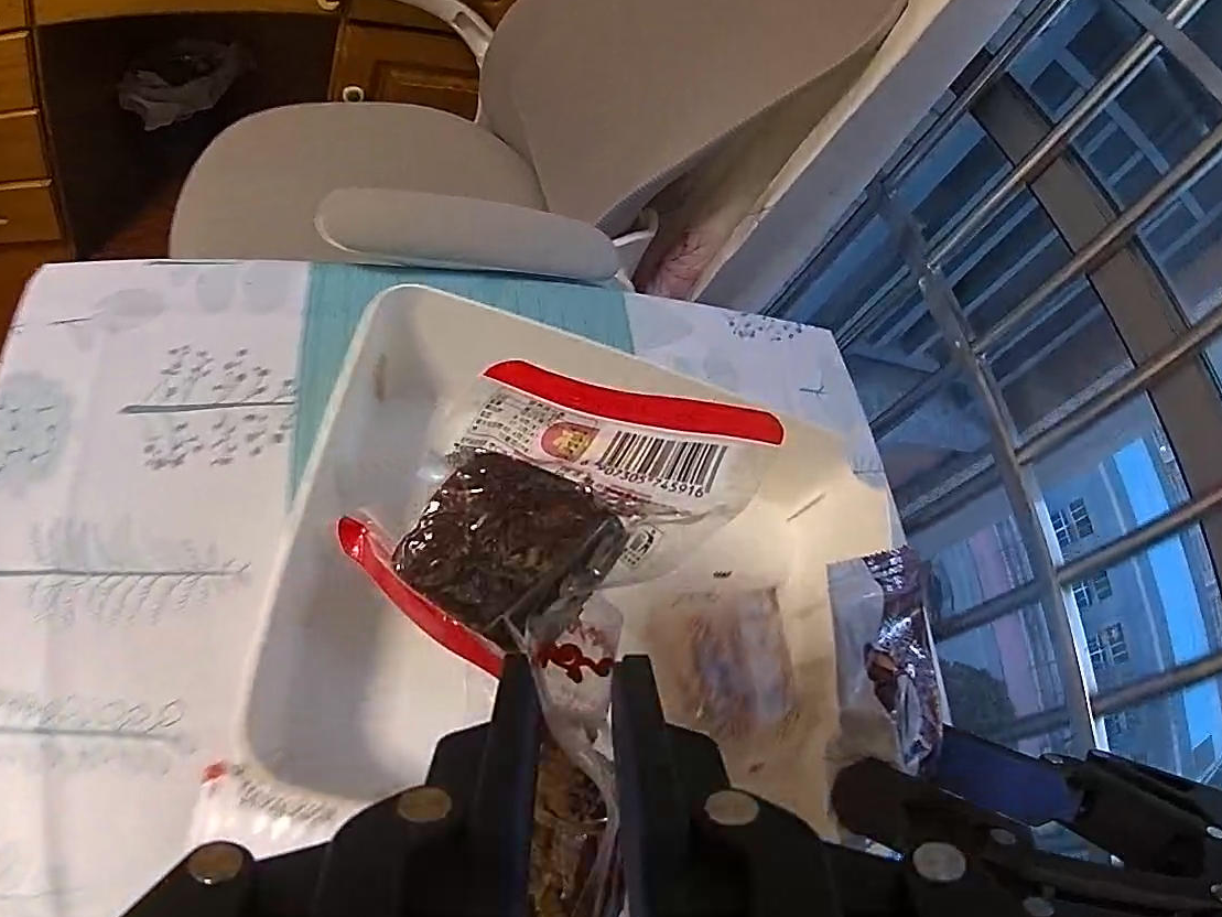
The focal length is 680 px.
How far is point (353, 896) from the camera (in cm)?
6.1
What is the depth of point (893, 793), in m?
0.14
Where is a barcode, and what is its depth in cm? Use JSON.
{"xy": [663, 463], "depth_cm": 14.6}
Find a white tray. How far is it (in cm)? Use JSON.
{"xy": [350, 697], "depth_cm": 30.7}
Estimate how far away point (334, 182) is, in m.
0.70
